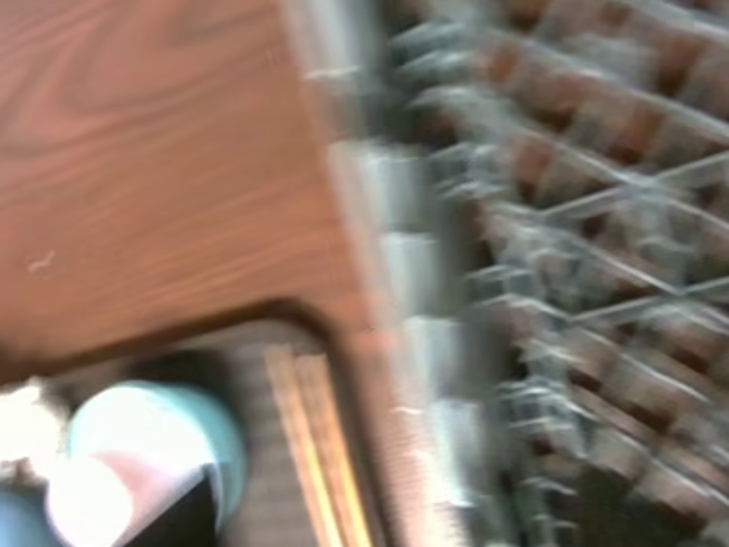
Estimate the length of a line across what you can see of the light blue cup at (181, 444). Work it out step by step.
Actual size: about 11.3 cm
Endpoints: (88, 399), (245, 475)
Size in the image = sqrt((245 - 88)^2 + (475 - 399)^2) = 174 px
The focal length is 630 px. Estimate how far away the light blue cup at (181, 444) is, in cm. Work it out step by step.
Distance from the camera = focal length * actual size / size in the image = 630 * 11.3 / 174 = 40.9 cm
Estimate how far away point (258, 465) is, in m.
0.416
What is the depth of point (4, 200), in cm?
49.0
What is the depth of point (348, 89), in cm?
27.1
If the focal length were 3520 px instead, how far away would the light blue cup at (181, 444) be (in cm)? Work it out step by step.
Distance from the camera = focal length * actual size / size in the image = 3520 * 11.3 / 174 = 228.6 cm
